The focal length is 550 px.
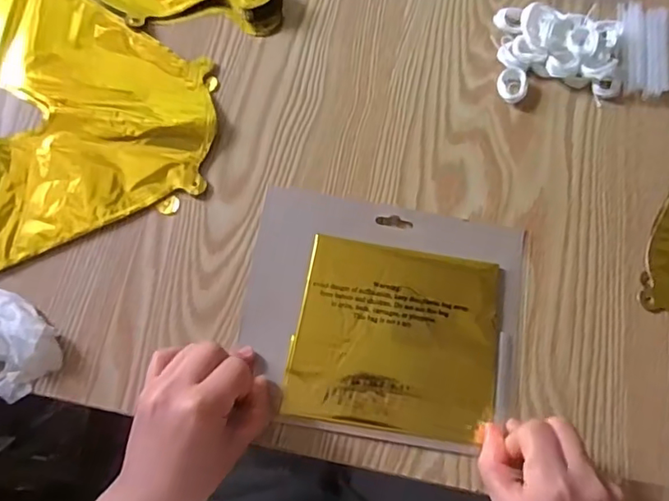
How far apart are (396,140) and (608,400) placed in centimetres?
24.3

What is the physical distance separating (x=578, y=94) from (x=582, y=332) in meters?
0.196

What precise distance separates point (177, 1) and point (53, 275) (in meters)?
0.250

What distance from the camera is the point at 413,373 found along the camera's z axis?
0.377 m

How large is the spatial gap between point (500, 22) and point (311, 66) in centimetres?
16.4

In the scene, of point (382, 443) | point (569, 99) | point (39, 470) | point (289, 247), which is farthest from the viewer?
point (39, 470)

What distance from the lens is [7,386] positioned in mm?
374

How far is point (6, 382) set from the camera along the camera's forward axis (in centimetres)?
37.4

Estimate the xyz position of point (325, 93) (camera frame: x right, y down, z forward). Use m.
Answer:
(-0.008, -0.128, 0.450)

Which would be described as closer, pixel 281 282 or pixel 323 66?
pixel 281 282

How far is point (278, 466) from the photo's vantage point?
514 mm

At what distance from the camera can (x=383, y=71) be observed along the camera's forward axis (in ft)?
1.501

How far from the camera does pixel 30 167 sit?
42.4 cm

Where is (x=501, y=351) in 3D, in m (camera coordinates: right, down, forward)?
(0.117, 0.070, 0.385)

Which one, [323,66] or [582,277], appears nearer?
[582,277]

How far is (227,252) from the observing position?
40.7 centimetres

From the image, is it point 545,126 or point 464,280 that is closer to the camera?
point 464,280

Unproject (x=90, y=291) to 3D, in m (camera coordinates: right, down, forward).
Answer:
(-0.175, 0.030, 0.397)

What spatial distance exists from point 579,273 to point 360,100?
0.705ft

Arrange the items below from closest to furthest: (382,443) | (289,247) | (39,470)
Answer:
1. (382,443)
2. (289,247)
3. (39,470)

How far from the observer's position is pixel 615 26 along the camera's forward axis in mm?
456

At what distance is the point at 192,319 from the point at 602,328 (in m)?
0.292

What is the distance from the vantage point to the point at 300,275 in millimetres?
396
